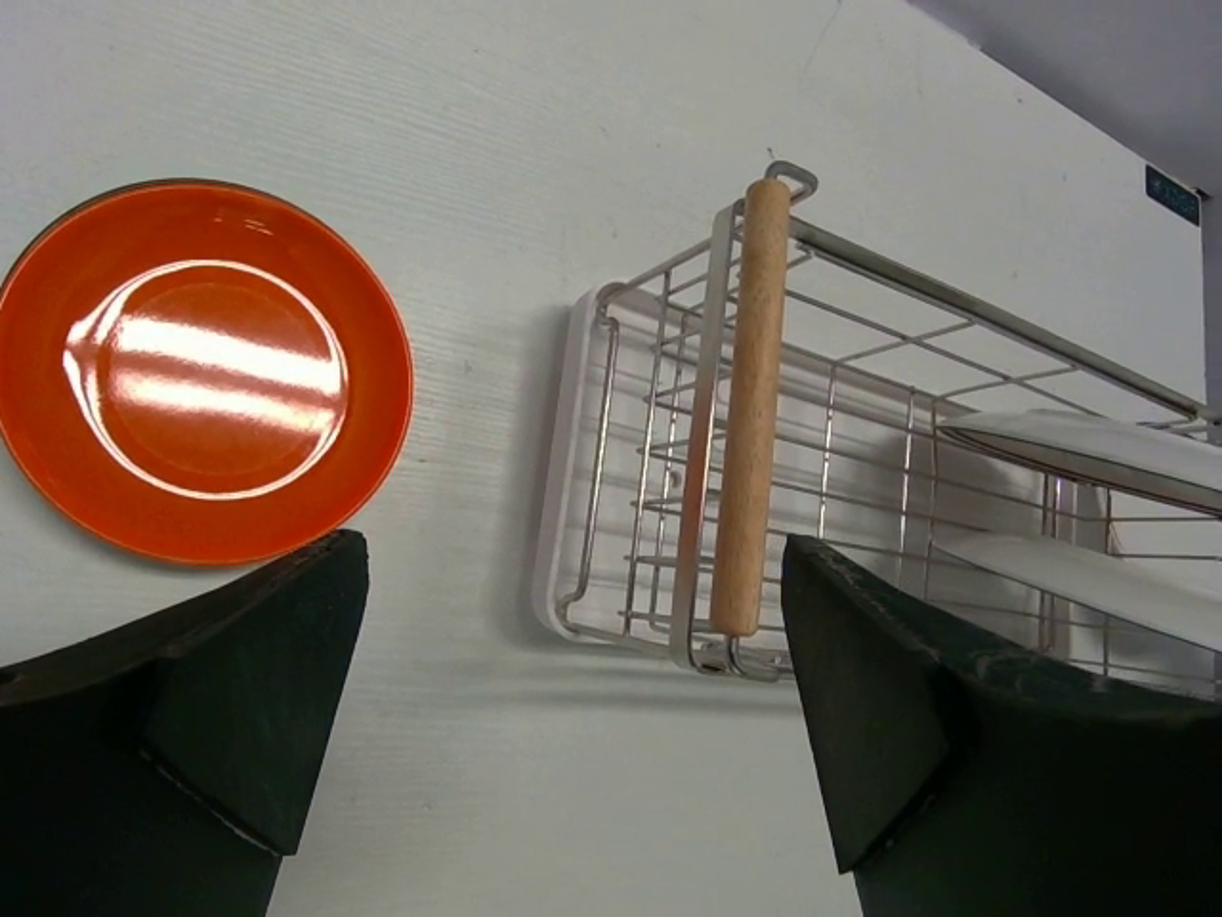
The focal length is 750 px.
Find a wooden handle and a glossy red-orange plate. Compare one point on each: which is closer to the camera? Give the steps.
Wooden handle: at (766, 224), depth ≈ 23.8 cm
Glossy red-orange plate: at (205, 362), depth ≈ 31.1 cm
Compare the depths: 23.8 < 31.1
Closer: wooden handle
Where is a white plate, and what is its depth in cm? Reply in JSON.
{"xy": [1079, 574], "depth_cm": 36.9}
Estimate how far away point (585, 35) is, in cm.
42.2
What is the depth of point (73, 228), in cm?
27.5
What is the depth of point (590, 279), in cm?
41.2
